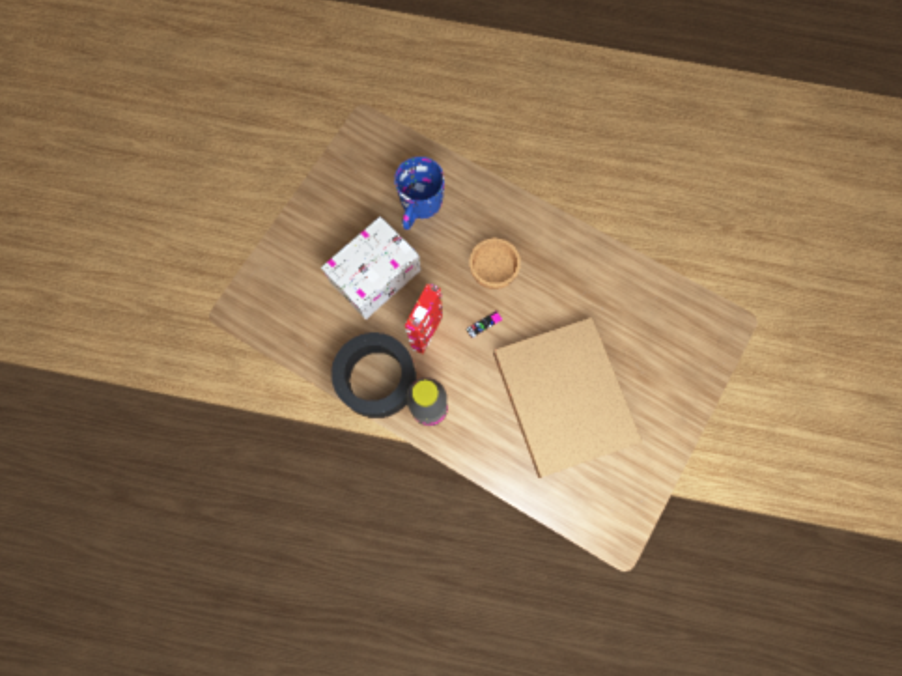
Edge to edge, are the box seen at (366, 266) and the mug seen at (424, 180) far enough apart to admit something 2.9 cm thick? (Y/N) N.
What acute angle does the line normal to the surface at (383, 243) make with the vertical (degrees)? About 0°.
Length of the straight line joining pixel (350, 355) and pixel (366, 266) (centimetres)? About 12.5 cm.
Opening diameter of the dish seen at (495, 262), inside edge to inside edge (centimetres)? About 6.4 cm.
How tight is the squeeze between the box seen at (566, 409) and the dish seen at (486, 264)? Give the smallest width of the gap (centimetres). About 8.6 cm.
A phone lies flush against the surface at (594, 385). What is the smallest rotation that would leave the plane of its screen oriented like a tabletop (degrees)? About 0°.
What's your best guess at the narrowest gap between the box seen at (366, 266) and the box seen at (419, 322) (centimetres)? About 5.7 cm.
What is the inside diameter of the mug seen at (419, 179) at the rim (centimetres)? About 6.6 cm.
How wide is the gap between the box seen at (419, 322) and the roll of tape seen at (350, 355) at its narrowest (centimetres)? About 1.0 cm.
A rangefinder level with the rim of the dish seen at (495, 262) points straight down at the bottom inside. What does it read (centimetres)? About 2.1 cm.
